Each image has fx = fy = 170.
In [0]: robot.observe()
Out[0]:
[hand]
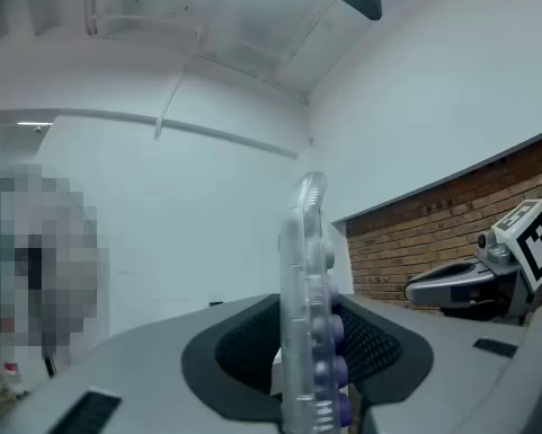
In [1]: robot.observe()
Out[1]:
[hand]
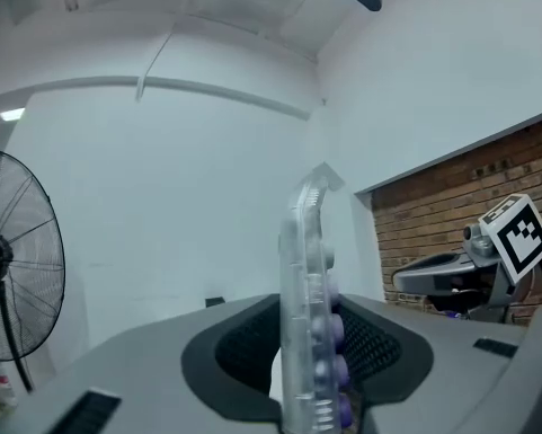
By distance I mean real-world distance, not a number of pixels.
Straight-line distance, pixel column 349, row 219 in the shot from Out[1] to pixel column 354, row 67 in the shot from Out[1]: 135.8 centimeters.
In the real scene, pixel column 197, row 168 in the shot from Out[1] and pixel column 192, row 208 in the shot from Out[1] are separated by 23.3 centimeters, point to point.
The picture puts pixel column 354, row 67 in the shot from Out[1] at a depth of 107.4 centimeters.
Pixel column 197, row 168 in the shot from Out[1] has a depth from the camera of 94.9 centimeters.
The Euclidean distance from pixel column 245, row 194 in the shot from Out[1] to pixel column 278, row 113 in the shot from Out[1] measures 79.2 centimeters.
